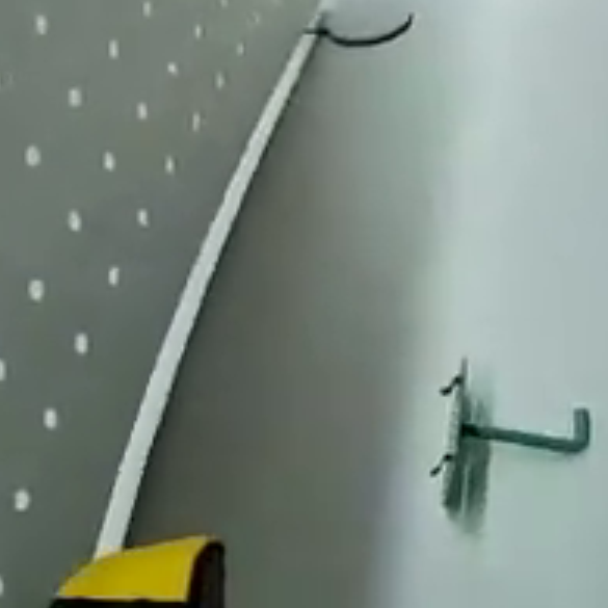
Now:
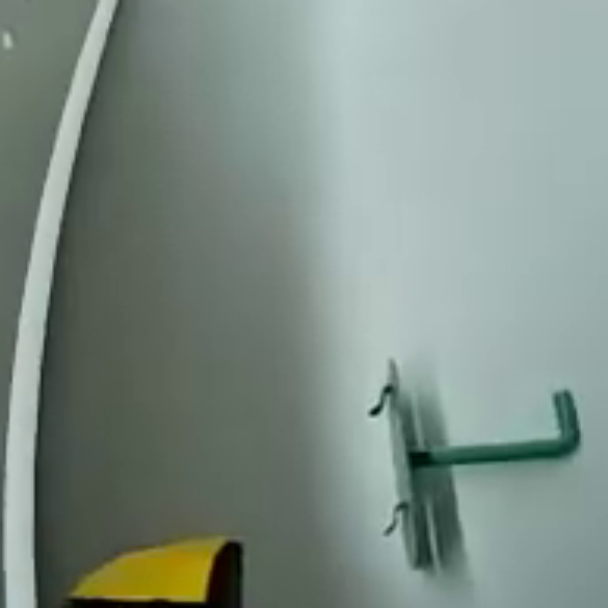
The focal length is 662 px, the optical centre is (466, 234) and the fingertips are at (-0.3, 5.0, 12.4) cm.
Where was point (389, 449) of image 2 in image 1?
[449, 418]
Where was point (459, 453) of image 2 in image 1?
[498, 432]
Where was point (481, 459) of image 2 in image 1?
[514, 441]
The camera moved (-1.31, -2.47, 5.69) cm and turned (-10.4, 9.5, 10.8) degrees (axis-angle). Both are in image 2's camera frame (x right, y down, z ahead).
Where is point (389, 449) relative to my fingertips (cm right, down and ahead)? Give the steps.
Match in image 1: (449, 418)
Lens distortion: small
Without the rotation = (449, 418) rotated by (10.4, -9.5, -10.8) degrees = (364, 306)
Disparity in y = 306 - 449 = -143 px
Pixels from centre = 306 - 234 = 72 px
Depth = (focal length × move down - pixels from centre × move ahead) / disparity = (662 × (-2.47) - 72 × 5.69) / (-143) = (-1635.14 - 409.68) / (-143) = -2044.82 / (-143) = 14.3 cm
Right of the camera ≈ -1.7 cm
Down from the camera ≈ 4.8 cm
From the fingertips = (right, down, depth) - fingertips = (-1.7, 4.8, 14.3) - (-0.3, 5.0, 12.4) = (-1.4, -0.2, 1.9) cm
Between the fingers? no
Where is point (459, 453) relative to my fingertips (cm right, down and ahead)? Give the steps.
Match in image 1: (498, 432)
Lens distortion: small
Without the rotation = (498, 432) rotated by (10.4, -9.5, -10.8) degrees = (413, 308)
Disparity in y = 308 - 453 = -145 px
Pixels from centre = 308 - 234 = 74 px
Depth = (focal length × move down - pixels from centre × move ahead) / disparity = (662 × (-2.47) - 74 × 5.69) / (-145) = (-1635.14 - 421.06) / (-145) = -2056.2 / (-145) = 14.2 cm
Right of the camera ≈ -0.1 cm
Down from the camera ≈ 4.9 cm
From the fingertips = (right, down, depth) - fingertips = (-0.1, 4.9, 14.2) - (-0.3, 5.0, 12.4) = (0.2, -0.1, 1.8) cm
Between the fingers? no
